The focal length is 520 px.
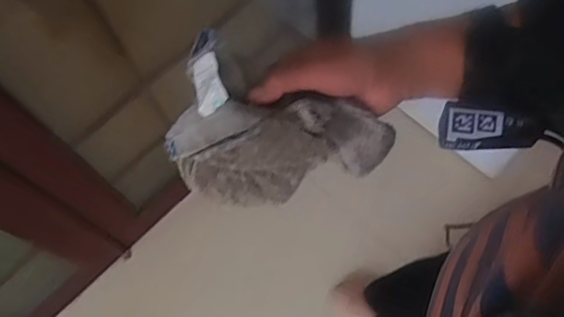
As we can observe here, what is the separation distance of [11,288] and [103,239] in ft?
0.758

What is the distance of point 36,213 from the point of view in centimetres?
100.9

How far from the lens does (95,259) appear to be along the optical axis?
133.2 cm

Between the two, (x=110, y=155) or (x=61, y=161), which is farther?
(x=110, y=155)

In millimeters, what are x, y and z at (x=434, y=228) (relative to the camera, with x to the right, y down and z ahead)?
(375, 171, 1279)

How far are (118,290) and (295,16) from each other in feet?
3.003

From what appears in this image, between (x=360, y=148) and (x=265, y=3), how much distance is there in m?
1.188

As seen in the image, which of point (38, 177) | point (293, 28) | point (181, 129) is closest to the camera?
point (181, 129)

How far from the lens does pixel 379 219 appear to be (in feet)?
4.310

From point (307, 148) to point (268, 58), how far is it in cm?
132.0

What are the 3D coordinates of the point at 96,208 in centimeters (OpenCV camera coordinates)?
(-42.1, 11.2, 117.6)

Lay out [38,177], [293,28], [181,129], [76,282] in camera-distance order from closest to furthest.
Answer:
1. [181,129]
2. [38,177]
3. [76,282]
4. [293,28]

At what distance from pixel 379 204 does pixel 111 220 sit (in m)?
0.664

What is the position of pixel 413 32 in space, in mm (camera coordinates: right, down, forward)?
(101, -98, 402)

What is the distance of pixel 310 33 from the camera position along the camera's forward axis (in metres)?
1.574

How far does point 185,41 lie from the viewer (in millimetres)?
1671

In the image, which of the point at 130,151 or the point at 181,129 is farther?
the point at 130,151

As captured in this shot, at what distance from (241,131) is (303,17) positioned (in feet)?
3.984

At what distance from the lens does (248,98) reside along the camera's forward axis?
39.5 cm

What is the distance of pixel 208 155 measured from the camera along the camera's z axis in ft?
1.312

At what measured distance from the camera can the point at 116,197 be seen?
1.237 m

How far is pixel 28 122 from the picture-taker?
2.835 ft

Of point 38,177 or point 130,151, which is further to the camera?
point 130,151
